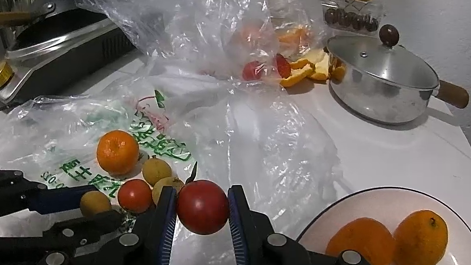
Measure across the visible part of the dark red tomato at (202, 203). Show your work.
Actual span ≈ 2.6 cm
Endpoints: (202, 179), (202, 235)
Apparent span = 235 - 179 = 56 px
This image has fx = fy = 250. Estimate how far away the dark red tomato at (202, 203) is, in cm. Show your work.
Distance = focal length · actual span / apparent span = 250 · 2.6 / 56 = 11.6 cm
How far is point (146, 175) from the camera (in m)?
0.20
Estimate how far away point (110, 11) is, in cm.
38.5
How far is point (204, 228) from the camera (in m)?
0.11
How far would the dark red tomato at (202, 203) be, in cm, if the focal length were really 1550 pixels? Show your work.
Distance = focal length · actual span / apparent span = 1550 · 2.6 / 56 = 72.0 cm
